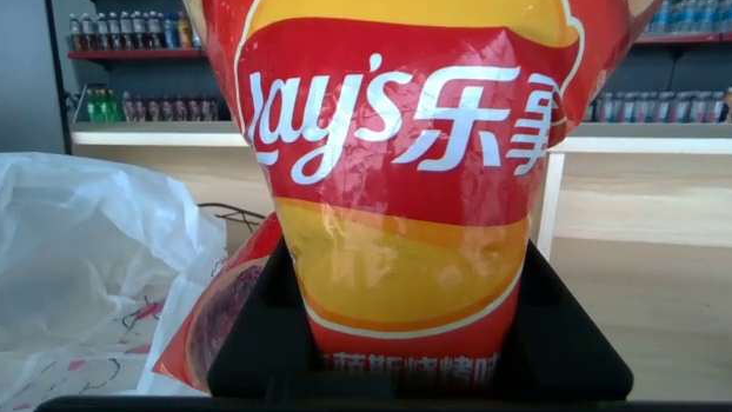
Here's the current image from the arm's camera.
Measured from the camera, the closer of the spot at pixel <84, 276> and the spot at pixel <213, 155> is the spot at pixel <84, 276>.
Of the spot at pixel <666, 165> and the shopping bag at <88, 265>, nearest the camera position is the shopping bag at <88, 265>.
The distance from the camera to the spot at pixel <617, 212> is 0.570 metres.
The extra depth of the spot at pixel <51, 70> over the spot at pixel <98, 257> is 0.143 metres.
